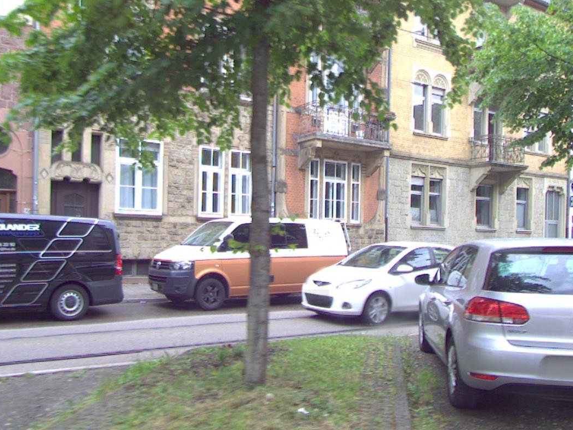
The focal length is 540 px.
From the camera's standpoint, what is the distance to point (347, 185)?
18896 mm

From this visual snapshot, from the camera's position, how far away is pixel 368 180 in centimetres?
1947

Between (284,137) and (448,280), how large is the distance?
12691 millimetres

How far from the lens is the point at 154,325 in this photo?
333 inches

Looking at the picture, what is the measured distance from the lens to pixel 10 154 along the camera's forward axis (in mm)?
12991

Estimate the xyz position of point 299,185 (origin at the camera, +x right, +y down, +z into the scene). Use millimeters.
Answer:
(395, -931, 17745)

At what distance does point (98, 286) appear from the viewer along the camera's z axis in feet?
31.4

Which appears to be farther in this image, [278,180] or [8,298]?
[278,180]

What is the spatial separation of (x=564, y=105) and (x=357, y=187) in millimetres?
10600

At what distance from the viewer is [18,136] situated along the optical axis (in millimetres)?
13125

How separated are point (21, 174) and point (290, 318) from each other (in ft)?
26.5

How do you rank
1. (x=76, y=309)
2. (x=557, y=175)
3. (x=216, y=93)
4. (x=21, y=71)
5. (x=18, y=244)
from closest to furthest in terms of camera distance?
(x=21, y=71) → (x=216, y=93) → (x=18, y=244) → (x=76, y=309) → (x=557, y=175)

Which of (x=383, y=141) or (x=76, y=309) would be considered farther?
(x=383, y=141)

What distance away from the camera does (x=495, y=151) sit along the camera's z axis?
78.6ft

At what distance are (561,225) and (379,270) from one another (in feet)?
66.3

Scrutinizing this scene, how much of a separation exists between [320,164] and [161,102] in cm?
1352

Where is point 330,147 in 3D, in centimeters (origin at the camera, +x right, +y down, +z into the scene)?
(147, -217, 1847)

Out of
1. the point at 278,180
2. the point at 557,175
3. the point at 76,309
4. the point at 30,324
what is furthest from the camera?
the point at 557,175

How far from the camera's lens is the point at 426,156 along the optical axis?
21.4 metres

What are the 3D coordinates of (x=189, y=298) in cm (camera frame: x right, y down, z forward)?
(-222, 182, 1211)

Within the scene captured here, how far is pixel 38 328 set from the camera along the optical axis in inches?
314

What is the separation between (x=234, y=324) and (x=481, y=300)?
4840mm

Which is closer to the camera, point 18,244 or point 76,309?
point 18,244
